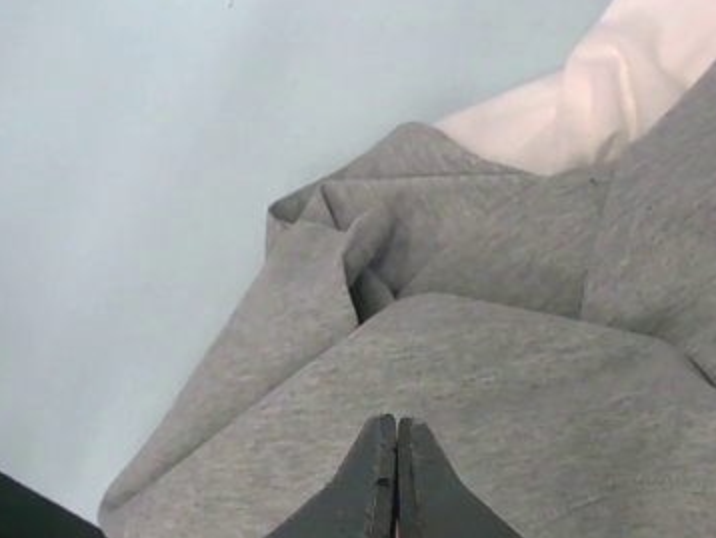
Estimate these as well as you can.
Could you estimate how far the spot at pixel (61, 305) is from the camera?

0.462 m

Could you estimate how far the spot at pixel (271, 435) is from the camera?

0.276 m

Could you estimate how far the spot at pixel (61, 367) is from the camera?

0.444 m

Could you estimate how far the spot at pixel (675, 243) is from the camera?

0.257 m

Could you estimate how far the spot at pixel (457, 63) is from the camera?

0.396 m

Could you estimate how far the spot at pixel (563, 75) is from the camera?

0.358 m

